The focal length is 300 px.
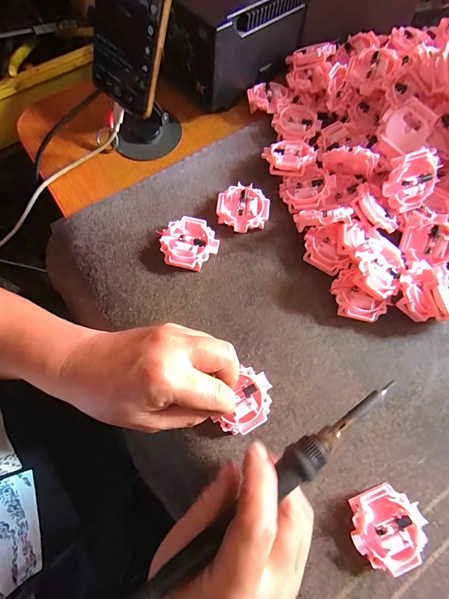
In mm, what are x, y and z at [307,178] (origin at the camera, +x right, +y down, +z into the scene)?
(87, -126, 318)

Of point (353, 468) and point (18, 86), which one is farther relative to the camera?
point (18, 86)

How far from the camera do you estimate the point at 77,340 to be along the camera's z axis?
226mm

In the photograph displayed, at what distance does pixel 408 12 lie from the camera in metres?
0.385

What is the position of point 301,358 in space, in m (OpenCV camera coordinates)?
(0.069, 0.054, 0.270)

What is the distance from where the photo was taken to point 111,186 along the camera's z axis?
1.077ft

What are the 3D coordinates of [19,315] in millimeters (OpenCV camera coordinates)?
(-172, 13, 246)

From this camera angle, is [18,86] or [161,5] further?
[18,86]

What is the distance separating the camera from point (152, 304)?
0.282m

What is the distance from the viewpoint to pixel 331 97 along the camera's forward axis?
1.136 ft

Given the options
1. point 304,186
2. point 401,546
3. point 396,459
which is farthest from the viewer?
point 304,186

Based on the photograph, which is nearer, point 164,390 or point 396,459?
point 164,390

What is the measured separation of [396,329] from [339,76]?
290 millimetres

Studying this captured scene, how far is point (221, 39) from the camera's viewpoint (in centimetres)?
29.7

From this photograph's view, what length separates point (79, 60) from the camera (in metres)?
0.389

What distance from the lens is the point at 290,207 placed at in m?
0.318

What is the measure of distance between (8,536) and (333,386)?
0.292 meters

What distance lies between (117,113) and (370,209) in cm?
27.1

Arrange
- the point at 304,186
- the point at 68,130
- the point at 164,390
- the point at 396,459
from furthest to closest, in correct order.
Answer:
the point at 68,130, the point at 304,186, the point at 396,459, the point at 164,390

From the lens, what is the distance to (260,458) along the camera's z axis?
17.1 cm

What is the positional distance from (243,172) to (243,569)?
1.111 feet

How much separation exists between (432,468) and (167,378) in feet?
0.769

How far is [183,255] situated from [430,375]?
0.252 meters
